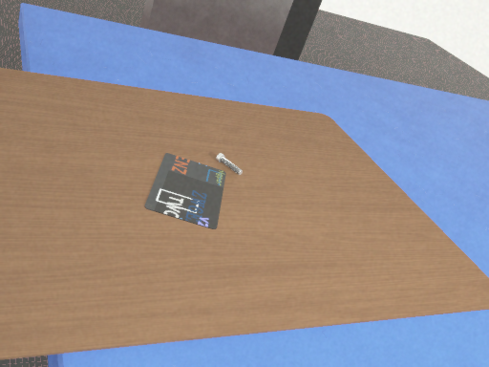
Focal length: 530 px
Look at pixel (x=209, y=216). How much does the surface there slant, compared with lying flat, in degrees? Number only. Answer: 0
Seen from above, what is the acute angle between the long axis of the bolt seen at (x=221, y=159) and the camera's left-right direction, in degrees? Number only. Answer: 40
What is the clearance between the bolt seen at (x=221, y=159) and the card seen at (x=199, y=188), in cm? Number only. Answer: 0.6
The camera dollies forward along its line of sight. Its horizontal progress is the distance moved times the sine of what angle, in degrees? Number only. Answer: 61
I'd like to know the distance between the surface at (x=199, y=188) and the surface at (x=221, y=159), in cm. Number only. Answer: 5.3
